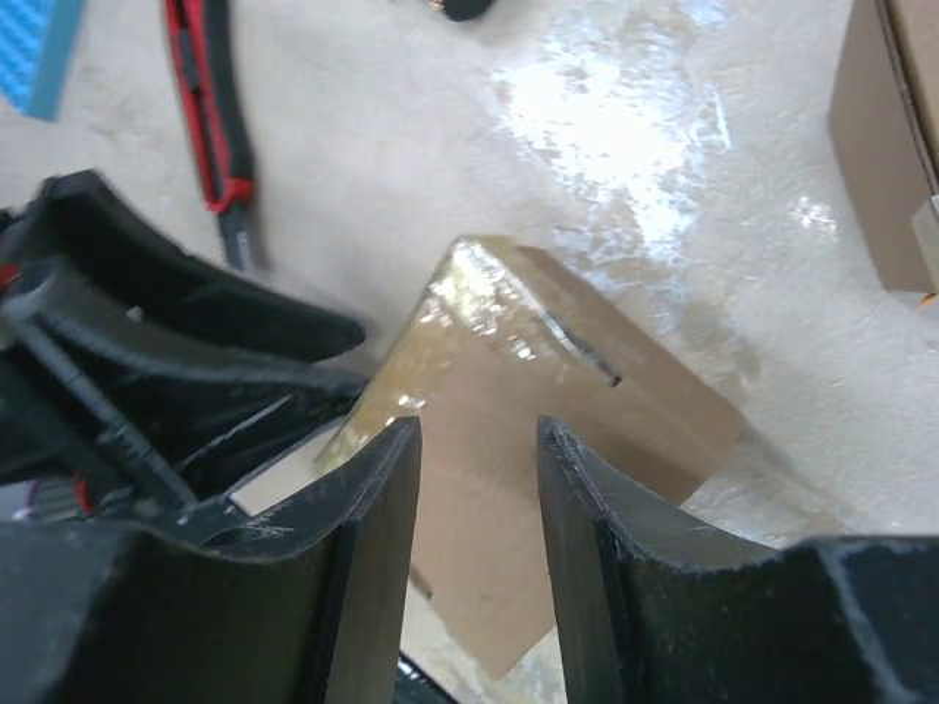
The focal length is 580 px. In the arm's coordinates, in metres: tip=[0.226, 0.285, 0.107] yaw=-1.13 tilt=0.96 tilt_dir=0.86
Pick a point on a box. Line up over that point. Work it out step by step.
Box: at (885, 101)
Going straight down, the gripper lands at: (531, 415)
Gap right in the image ≈ 0.087 m
Gap up in the image ≈ 0.069 m
Image right, in the arm's axes = (cos(yaw), sin(yaw)) = (cos(-1.13), sin(-1.13)) = (0.427, -0.904)
Image up, in the arm's axes = (-sin(yaw), cos(yaw)) = (0.904, 0.427)
Move = gap right × image right + gap up × image up = 0.087 × (0.427, -0.904) + 0.069 × (0.904, 0.427) = (0.100, -0.049) m
Goal = tip + move = (0.226, 0.285) + (0.100, -0.049) = (0.326, 0.236) m
Distance to move = √(0.100² + (-0.049)²) = 0.111 m
Lined up before moving (within 0.02 m)? 0.111 ≥ 0.02, so no
